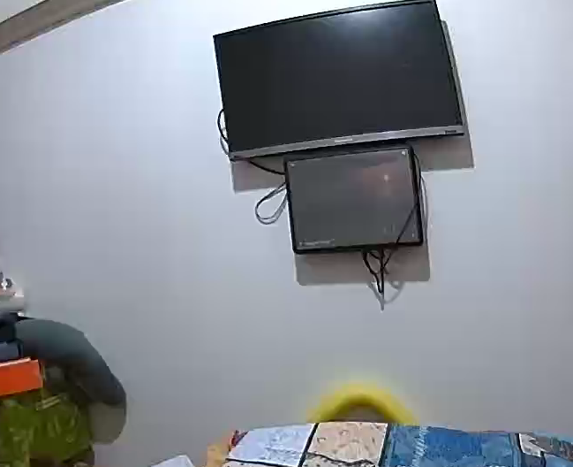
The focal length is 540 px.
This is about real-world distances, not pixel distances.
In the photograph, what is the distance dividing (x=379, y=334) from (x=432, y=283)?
225 mm

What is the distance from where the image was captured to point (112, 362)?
1848mm

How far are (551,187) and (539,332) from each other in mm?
423

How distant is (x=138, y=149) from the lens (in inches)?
72.48

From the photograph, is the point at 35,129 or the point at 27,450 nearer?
the point at 27,450

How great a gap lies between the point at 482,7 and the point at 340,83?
54.2 centimetres

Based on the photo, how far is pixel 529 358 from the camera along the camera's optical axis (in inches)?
59.26

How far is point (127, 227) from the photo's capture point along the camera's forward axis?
184.5 centimetres

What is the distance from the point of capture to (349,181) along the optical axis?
1.585 metres

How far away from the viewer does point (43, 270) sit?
1931 mm

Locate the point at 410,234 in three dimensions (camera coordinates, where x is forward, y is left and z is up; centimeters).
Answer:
(153.7, -35.4, 0.6)

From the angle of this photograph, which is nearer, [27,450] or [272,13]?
[27,450]

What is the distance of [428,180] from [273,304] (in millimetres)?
618

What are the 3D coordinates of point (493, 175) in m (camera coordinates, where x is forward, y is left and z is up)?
(1.542, -0.616, 0.193)

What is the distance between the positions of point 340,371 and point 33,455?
1018 millimetres

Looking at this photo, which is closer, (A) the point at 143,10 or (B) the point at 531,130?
(B) the point at 531,130

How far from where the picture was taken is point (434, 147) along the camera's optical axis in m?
1.589

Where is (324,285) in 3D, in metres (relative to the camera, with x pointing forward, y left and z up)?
(1.671, -0.116, -0.155)

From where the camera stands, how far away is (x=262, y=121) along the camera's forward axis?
1664 millimetres

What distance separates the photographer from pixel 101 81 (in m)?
1.888

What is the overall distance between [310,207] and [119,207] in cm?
69.1
